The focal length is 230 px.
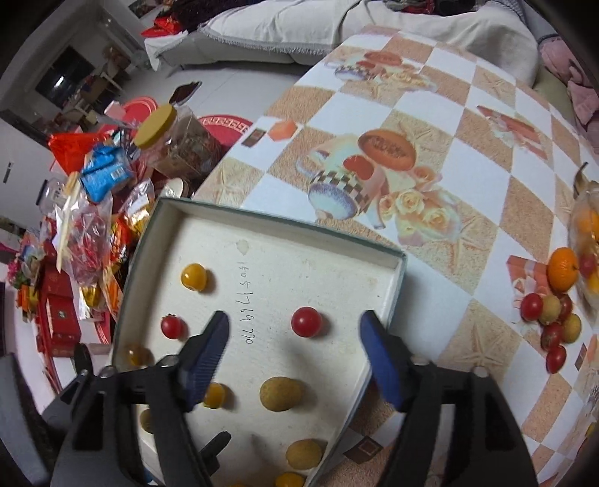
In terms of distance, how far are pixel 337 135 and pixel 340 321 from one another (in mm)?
159

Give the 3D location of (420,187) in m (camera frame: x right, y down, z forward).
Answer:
(0.099, -0.053, 0.156)

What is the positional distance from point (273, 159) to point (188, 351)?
177 millimetres

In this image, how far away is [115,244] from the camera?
0.369 meters

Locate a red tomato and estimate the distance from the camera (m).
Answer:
(306, 321), 0.137 m

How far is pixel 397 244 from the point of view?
0.152 metres

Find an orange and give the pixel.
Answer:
(562, 270)

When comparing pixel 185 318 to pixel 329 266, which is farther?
pixel 185 318

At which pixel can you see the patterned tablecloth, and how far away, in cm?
(449, 210), 14.5 cm

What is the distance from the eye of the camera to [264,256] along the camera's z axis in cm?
17.4

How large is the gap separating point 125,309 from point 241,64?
1.811m

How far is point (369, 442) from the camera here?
0.120 meters

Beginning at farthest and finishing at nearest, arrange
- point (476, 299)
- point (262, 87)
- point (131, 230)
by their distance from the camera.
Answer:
point (262, 87) → point (131, 230) → point (476, 299)

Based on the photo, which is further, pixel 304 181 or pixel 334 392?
pixel 304 181

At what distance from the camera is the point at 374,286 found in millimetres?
148

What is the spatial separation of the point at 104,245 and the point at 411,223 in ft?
1.786

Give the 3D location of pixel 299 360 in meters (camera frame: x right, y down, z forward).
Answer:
(0.004, 0.073, 0.148)

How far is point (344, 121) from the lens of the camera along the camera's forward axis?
189mm

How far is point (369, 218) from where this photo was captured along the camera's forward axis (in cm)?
16.3

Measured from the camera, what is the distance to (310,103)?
0.208 m
